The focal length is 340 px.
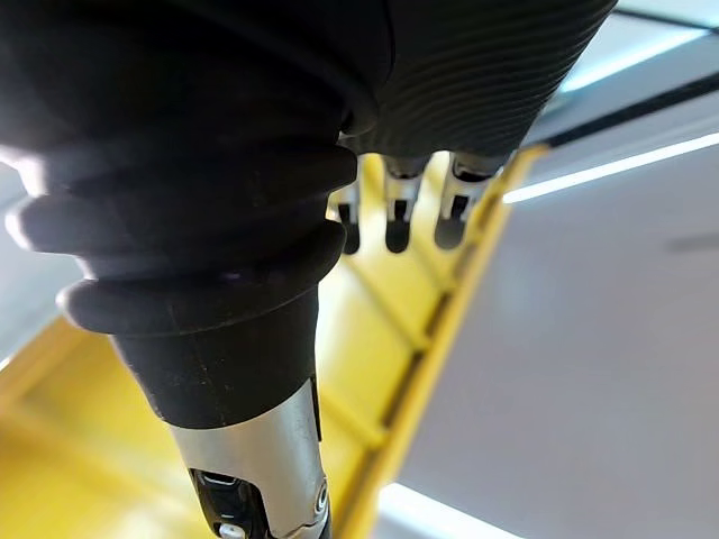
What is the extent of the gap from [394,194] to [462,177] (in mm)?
36

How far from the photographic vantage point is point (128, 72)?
0.140 ft

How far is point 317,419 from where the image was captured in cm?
10.1

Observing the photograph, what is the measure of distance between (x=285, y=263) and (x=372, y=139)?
0.04 meters

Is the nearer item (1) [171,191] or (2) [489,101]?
(1) [171,191]

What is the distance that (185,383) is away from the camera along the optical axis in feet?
0.24

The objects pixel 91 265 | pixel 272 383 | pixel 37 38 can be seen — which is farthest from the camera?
pixel 272 383

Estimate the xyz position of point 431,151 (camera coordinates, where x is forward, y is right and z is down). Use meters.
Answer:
(0.090, 0.021, -0.035)

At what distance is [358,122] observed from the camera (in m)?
0.07

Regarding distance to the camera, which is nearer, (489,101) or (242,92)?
(242,92)

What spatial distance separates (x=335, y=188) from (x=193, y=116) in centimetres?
2.9

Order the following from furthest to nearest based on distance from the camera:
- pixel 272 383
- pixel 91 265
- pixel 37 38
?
1. pixel 272 383
2. pixel 91 265
3. pixel 37 38

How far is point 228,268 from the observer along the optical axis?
0.06m

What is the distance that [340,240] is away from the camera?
3.12 inches

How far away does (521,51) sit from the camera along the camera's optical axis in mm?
62

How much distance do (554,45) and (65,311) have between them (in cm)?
10.2

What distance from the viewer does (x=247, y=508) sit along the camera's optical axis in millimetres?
89

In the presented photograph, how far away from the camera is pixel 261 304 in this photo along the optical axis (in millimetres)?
65

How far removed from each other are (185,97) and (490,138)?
0.235ft

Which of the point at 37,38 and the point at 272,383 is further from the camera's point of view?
the point at 272,383

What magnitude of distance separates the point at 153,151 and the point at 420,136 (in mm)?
60

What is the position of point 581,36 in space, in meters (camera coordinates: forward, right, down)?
(0.060, 0.041, -0.045)

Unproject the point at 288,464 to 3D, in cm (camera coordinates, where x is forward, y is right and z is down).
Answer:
(9.2, -1.7, 4.9)
